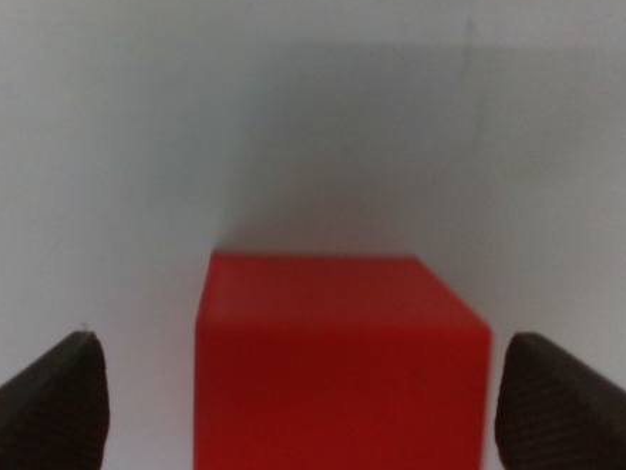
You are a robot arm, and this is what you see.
| the red cube up/down offset (gripper frame) | Up by 0.5 in. |
| estimated depth of the red cube | 4.2 in. |
